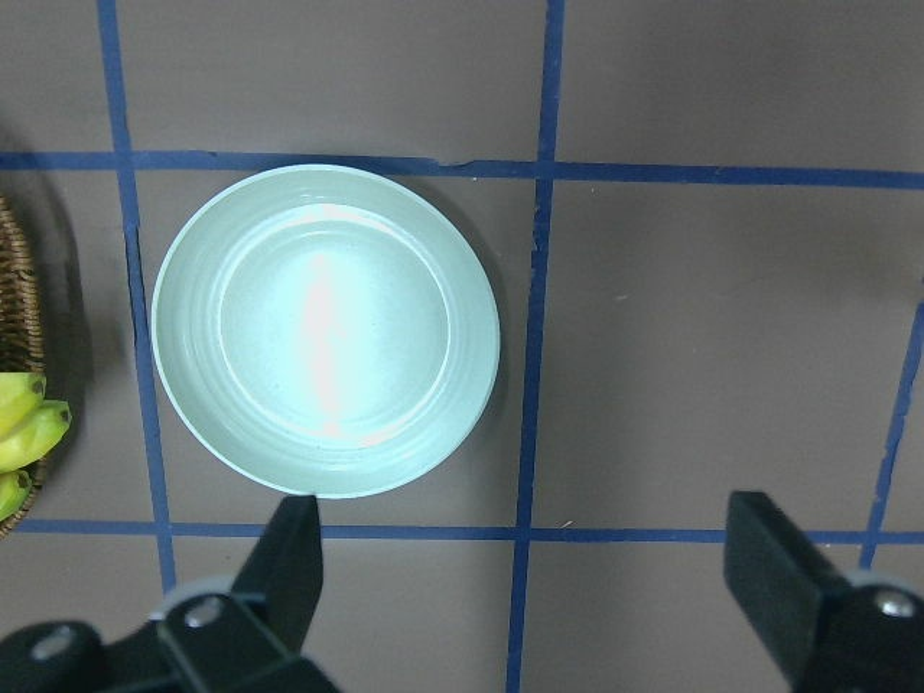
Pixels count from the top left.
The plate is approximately 199 millimeters in width.
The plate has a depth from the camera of 406 millimeters.
